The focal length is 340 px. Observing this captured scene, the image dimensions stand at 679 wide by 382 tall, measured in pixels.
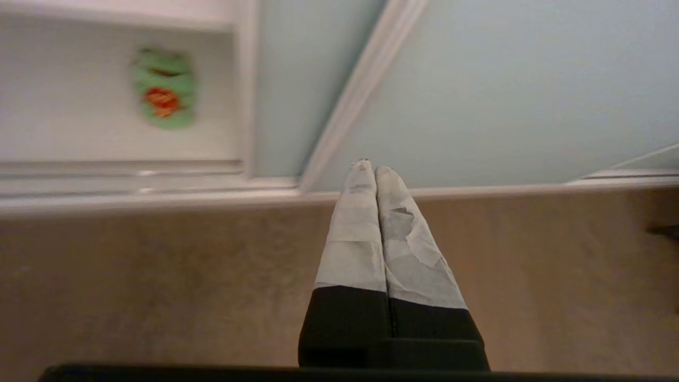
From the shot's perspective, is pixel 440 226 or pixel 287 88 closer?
pixel 287 88

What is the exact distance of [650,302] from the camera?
45.78 inches

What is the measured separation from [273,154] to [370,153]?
0.599 ft

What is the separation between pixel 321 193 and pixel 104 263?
1.714 ft

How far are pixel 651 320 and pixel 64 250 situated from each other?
1.739 metres

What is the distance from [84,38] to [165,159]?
0.376 meters

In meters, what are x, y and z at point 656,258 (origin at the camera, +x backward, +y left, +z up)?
(-1.222, -1.133, -0.241)

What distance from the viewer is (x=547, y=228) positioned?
46.47 inches

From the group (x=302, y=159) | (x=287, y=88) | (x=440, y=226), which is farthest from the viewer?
(x=440, y=226)

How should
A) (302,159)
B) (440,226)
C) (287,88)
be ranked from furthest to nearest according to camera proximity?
(440,226)
(302,159)
(287,88)

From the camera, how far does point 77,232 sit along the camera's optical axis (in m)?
0.774

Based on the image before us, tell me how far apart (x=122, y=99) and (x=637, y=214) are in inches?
67.30

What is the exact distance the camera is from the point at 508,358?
990 millimetres

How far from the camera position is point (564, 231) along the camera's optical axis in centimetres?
119.9

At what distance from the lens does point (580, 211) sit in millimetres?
1232

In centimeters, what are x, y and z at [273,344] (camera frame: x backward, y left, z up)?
(-81.8, 16.5, -36.6)

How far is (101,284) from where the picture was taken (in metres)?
0.756

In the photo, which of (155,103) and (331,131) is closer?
(331,131)

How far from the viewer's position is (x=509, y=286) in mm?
1067

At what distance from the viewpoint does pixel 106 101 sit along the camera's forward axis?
803 mm

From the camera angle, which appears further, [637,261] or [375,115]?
[637,261]

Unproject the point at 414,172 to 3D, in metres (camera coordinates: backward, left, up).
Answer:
(-0.791, -0.167, 0.046)

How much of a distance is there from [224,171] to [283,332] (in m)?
0.416
